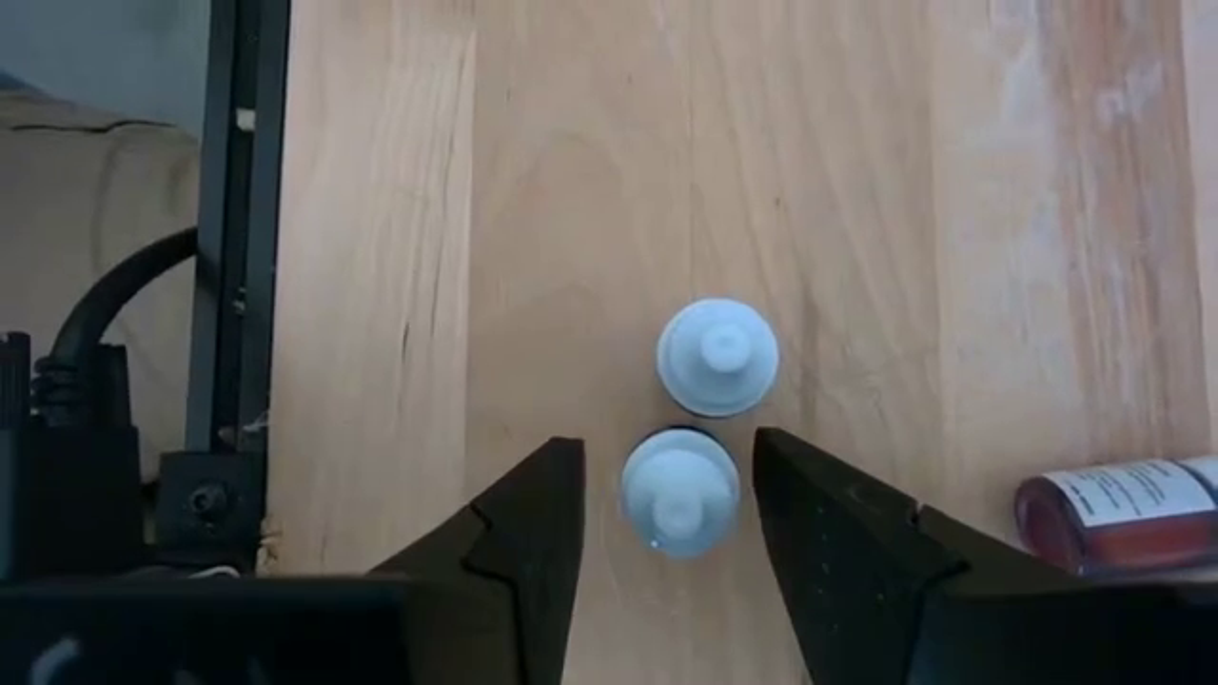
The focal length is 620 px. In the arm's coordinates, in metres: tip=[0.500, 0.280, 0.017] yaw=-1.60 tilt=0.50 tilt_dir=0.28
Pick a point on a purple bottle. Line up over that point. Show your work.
Purple bottle: at (680, 493)
Spot straight below the gripper: (670, 448)
Error right in the picture ~ 0.004 m
Error up in the picture ~ -0.004 m
Picture right, in the arm's axes = (cos(yaw), sin(yaw)) = (cos(-1.60), sin(-1.60)) = (-0.029, -1.000)
Picture up, in the arm's axes = (-sin(yaw), cos(yaw)) = (1.000, -0.029)
Move = error right * picture right + error up * picture up = 0.004 * (-0.029, -1.000) + (-0.004) * (1.000, -0.029) = (-0.004, -0.004) m
New position = tip + move = (0.500, 0.280) + (-0.004, -0.004) = (0.496, 0.276) m
Distance to move = sqrt((-0.004)**2 + (-0.004)**2) = 0.006 m
Lined up before moving (within 0.02 m)? 0.006 < 0.02, so yes
